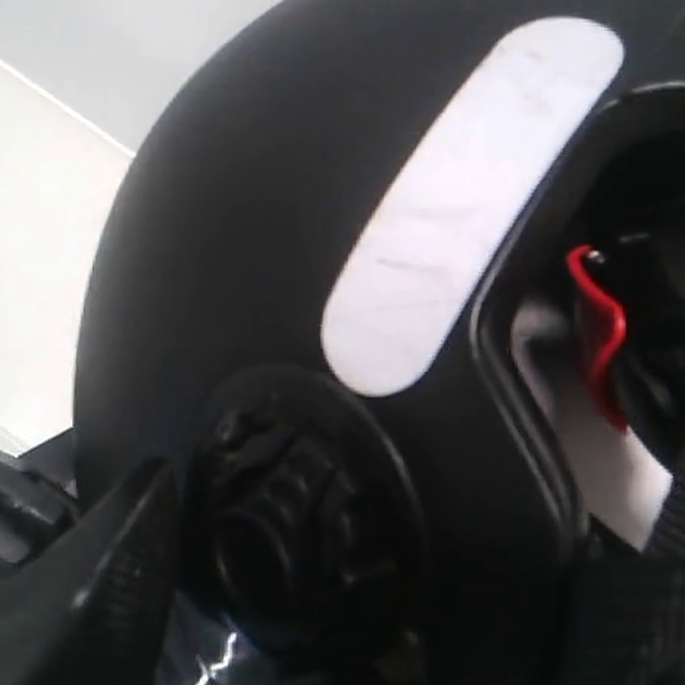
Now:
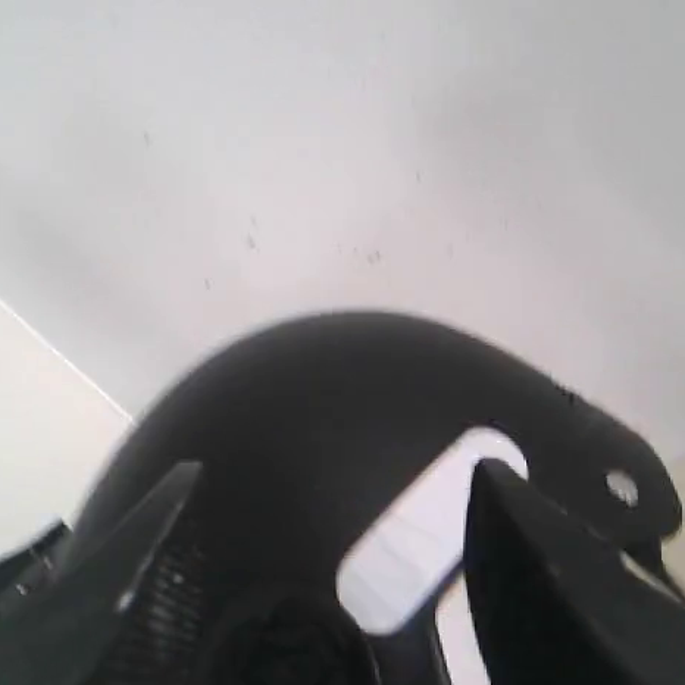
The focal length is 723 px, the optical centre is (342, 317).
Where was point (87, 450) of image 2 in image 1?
hidden
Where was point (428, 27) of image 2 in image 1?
out of view
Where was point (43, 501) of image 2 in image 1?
hidden
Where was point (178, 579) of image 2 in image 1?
on the gripper
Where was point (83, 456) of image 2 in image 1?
hidden
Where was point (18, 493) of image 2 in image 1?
hidden
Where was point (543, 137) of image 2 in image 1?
out of view
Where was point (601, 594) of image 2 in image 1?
on the gripper
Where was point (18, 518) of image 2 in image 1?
hidden
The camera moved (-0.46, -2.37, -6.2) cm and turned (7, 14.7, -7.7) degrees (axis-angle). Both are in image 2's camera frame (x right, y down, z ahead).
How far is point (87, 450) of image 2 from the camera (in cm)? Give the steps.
Same point in image 1: hidden, so can't triangulate
Depth by eye: about 96.4 cm
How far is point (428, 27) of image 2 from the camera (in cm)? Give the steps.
Same point in image 1: out of view, so can't triangulate
Depth by eye: about 52.6 cm
